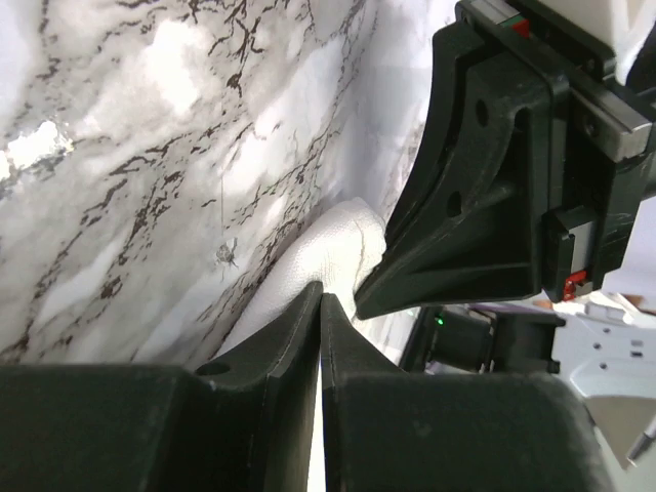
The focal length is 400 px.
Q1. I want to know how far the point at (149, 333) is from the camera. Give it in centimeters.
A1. Roughly 8.8 cm.

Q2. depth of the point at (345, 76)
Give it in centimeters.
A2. About 14.7 cm from the camera.

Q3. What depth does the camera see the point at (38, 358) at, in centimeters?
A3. About 6.7 cm.

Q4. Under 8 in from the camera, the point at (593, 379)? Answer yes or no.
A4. no

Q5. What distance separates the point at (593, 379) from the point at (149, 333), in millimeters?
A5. My estimate is 389 mm.

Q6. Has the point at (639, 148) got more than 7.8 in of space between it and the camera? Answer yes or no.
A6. no

